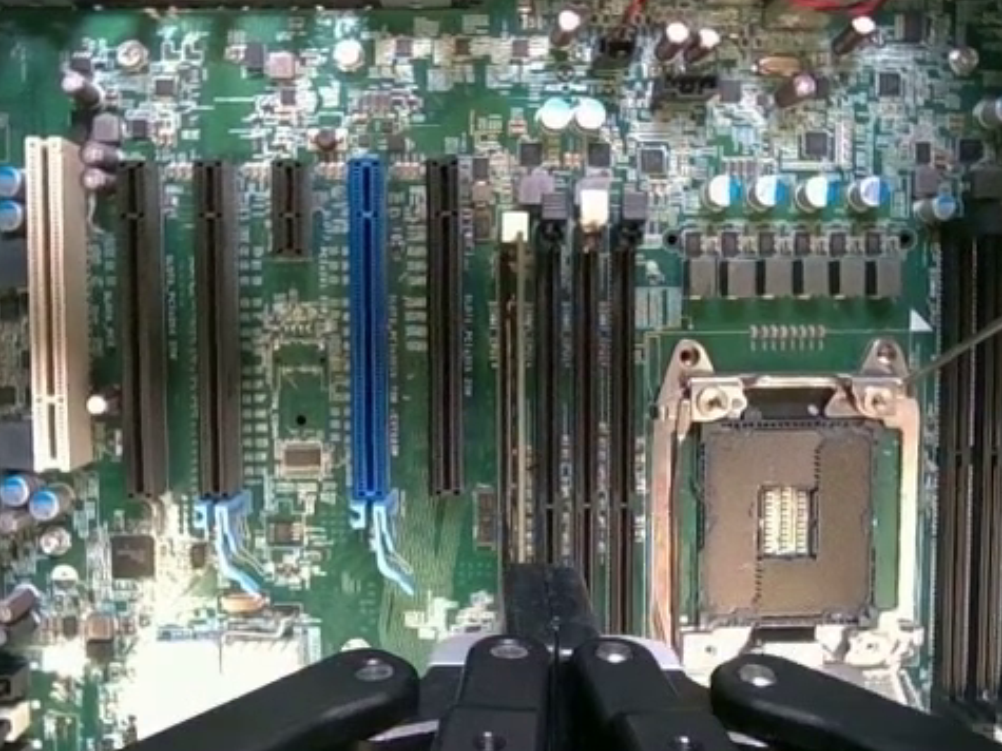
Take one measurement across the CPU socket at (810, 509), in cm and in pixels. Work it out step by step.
Actual span ~ 7.6 cm
Edges: (650, 509), (916, 509)
Apparent span = 916 - 650 = 266 px
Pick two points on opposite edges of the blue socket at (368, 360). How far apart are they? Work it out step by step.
Actual span ~ 9.2 cm
Edges: (366, 155), (371, 507)
Apparent span = sqrt((371 - 366)**2 + (507 - 155)**2) = 352 px
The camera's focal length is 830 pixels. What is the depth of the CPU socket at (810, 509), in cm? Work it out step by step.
Depth = focal length * actual span / apparent span = 830 * 7.6 / 266 = 23.7 cm
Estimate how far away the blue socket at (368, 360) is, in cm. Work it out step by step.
Depth = focal length * actual span / apparent span = 830 * 9.2 / 352 = 21.7 cm
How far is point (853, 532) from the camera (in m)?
0.23
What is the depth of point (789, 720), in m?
0.10
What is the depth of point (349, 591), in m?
0.23
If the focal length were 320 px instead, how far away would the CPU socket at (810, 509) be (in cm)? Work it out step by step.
Depth = focal length * actual span / apparent span = 320 * 7.6 / 266 = 9.1 cm
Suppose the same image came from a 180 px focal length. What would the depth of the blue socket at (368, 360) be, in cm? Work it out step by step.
Depth = focal length * actual span / apparent span = 180 * 9.2 / 352 = 4.7 cm
